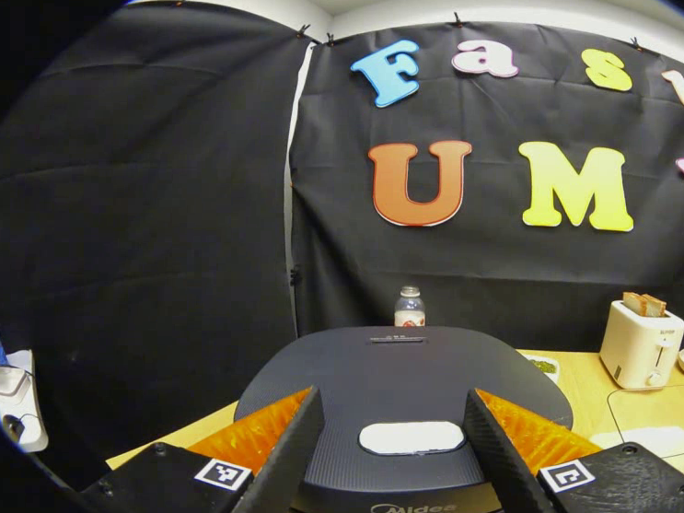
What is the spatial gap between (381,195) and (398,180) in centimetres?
7.0

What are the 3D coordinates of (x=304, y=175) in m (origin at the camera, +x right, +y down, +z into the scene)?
(-0.133, -0.301, 0.936)

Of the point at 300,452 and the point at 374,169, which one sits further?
the point at 374,169

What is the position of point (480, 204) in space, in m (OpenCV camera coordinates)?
(0.353, -0.161, 0.698)

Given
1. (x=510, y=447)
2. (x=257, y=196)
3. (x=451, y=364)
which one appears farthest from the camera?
(x=257, y=196)

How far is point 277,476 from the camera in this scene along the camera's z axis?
0.246 feet

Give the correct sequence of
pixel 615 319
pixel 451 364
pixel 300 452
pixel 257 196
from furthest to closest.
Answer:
pixel 257 196, pixel 615 319, pixel 451 364, pixel 300 452

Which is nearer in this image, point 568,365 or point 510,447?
point 510,447

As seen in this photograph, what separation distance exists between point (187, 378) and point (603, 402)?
1018 mm

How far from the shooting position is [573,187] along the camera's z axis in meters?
0.572

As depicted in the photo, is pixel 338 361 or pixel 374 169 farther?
pixel 374 169

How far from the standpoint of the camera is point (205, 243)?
79.1 centimetres

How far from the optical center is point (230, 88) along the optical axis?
0.760 m

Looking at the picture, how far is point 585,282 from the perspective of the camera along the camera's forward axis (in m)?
0.553

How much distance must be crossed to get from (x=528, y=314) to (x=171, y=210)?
1010 millimetres

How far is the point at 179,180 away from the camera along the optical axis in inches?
28.22

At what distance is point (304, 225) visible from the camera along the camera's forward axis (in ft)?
3.095

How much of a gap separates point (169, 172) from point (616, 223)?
1.210m

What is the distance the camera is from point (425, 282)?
75.8 centimetres

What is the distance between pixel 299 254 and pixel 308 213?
0.154 meters

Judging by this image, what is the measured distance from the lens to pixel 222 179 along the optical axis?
0.805 m

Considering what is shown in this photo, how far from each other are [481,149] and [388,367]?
0.733 m

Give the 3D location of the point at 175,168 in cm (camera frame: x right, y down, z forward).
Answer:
(-48.5, -28.6, 70.3)
